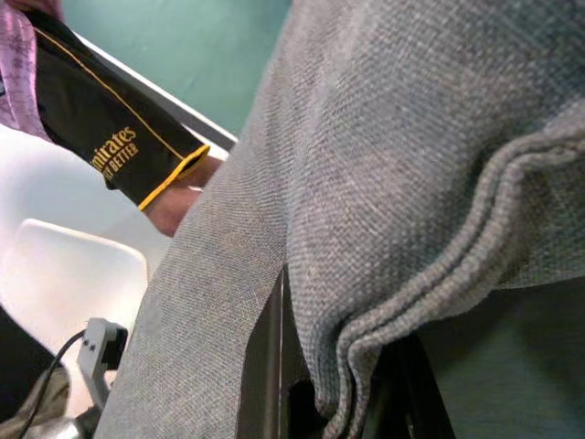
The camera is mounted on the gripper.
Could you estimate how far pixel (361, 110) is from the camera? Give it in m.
It's about 0.063 m away.
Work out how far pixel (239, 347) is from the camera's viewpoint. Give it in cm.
Estimated at 10.4 cm.
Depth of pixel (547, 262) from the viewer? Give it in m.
Somewhere near 0.062 m.
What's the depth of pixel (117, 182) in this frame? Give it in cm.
77.2 cm, roughly.
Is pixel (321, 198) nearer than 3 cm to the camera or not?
No
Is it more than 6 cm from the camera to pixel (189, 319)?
Yes
